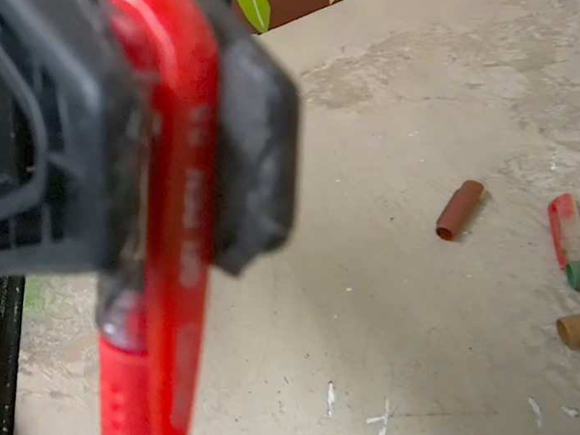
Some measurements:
The point at (184, 397): less than 5 centimetres from camera?
No.
The point at (535, 371): less than 60 centimetres from camera?
Yes.
The point at (578, 284): less than 20 centimetres from camera?
No.
